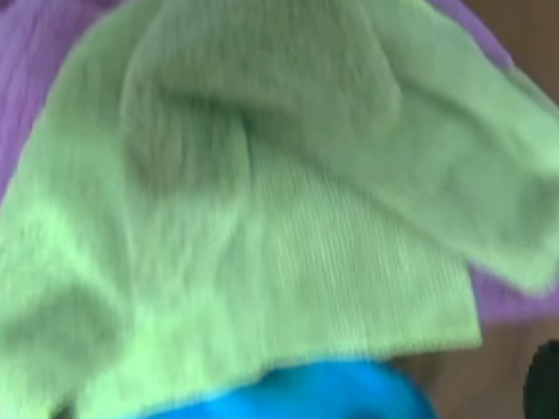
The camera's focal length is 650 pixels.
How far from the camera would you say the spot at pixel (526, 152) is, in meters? 0.243m.
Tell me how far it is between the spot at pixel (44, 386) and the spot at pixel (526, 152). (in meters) 0.190m.
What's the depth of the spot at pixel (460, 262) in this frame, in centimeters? 24.2cm.
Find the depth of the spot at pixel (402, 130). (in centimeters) 23.0cm.
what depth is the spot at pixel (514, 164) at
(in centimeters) 24.4cm.
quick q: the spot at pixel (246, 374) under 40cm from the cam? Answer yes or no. Yes.
